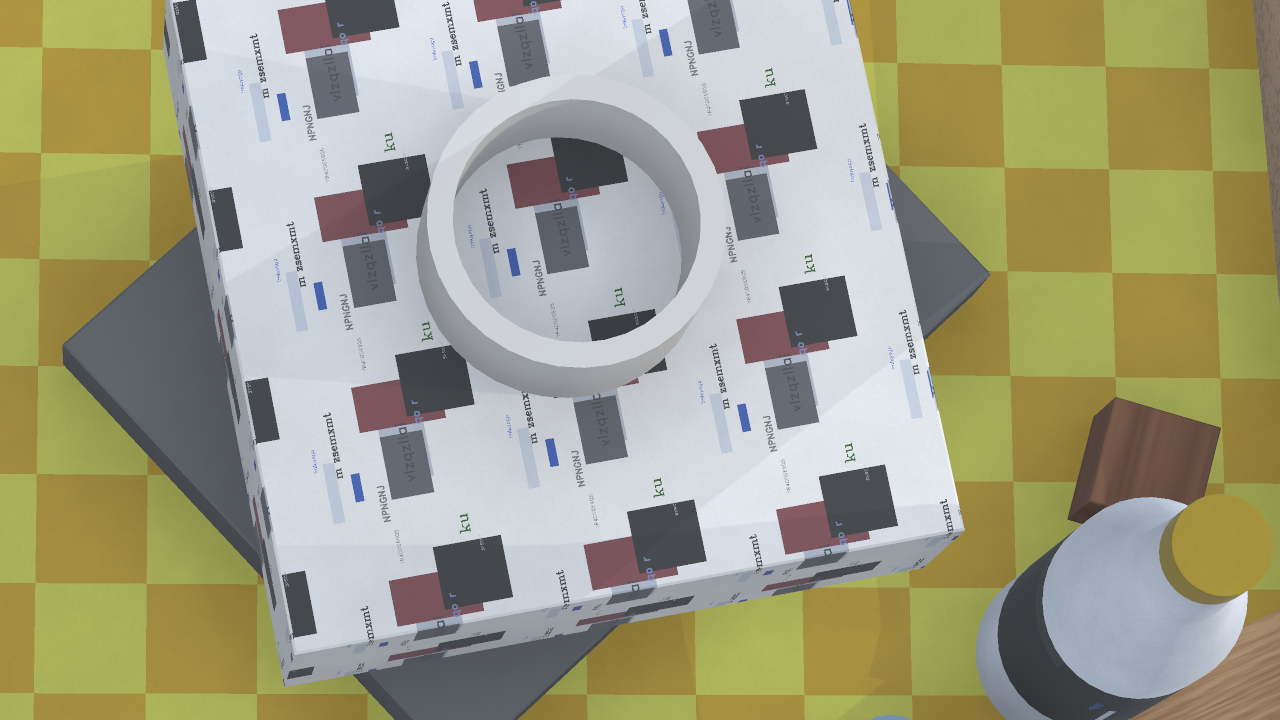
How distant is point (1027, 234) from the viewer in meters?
1.631

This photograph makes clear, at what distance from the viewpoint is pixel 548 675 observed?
154.7 centimetres

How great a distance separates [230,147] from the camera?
1.490 m

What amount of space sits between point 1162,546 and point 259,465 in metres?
0.283

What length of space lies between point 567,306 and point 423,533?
3.37 inches

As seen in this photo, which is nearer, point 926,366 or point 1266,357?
point 926,366

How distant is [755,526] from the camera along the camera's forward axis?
1485 millimetres

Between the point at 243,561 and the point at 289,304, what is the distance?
0.129 m

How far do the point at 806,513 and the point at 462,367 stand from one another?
117 mm

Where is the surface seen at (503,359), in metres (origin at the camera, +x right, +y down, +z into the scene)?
(-0.042, 0.000, 1.452)

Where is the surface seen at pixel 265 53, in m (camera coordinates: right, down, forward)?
(-0.118, -0.096, 1.497)

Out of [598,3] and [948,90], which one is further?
[948,90]

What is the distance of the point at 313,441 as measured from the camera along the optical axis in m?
1.474

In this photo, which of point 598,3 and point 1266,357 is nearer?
point 598,3

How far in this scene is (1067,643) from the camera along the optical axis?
1.469 meters

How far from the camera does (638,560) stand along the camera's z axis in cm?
147.9

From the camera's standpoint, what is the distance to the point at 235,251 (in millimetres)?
1483
